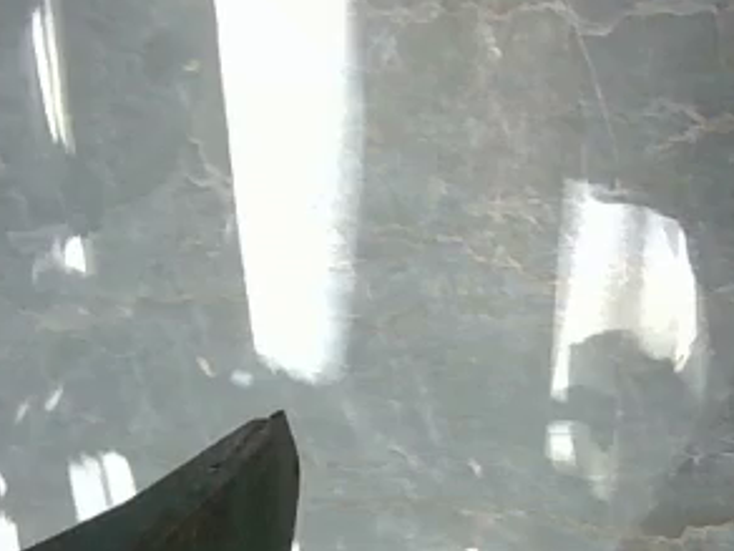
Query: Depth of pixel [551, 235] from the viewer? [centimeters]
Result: 22.0 centimeters, roughly.
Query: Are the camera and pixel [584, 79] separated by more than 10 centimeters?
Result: yes
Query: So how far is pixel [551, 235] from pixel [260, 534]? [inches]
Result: It's about 4.3 inches.
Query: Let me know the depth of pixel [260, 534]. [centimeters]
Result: Pixel [260, 534] sits about 13.0 centimeters away.
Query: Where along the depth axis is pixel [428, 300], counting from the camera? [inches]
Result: The camera is 9.4 inches from pixel [428, 300].
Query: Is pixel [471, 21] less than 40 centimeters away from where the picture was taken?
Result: yes
